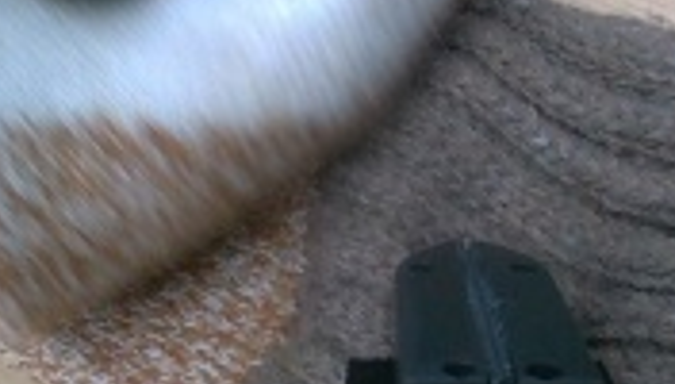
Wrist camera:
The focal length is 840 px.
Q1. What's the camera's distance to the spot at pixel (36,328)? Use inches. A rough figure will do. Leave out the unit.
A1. 5

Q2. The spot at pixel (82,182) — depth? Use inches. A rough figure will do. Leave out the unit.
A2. 4

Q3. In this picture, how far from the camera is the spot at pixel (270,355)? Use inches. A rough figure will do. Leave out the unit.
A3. 5

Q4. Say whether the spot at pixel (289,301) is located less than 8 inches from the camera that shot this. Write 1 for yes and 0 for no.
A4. 1

